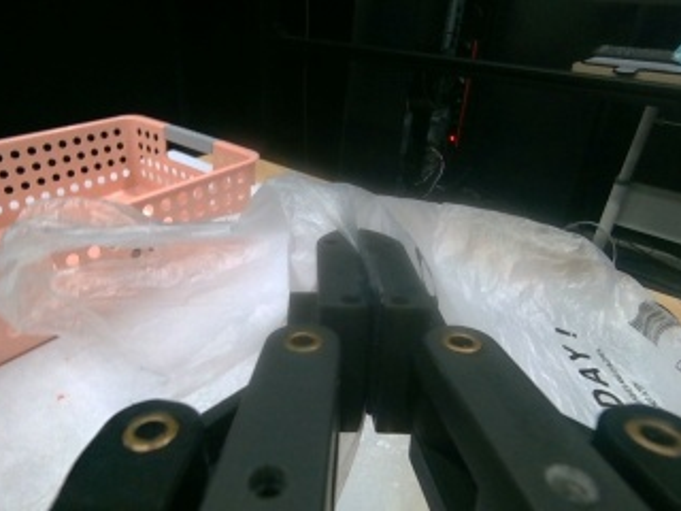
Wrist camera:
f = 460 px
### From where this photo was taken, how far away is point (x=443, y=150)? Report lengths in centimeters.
Roughly 200 cm

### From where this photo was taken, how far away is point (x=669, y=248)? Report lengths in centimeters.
Roughly 149 cm

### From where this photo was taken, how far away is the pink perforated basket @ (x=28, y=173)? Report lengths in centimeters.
Roughly 44 cm

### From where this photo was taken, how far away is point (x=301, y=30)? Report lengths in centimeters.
Roughly 141 cm

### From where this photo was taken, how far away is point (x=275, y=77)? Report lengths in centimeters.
Roughly 145 cm

